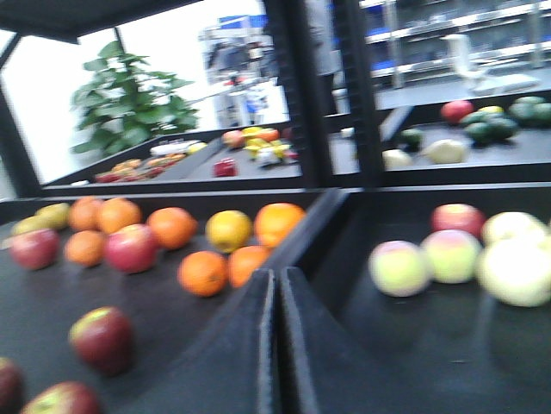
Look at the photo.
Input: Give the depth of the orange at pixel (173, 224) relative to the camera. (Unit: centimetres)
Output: 89.5 centimetres
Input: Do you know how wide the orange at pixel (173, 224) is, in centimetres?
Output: 9.1 centimetres
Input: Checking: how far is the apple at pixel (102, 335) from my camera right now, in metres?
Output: 0.542 metres
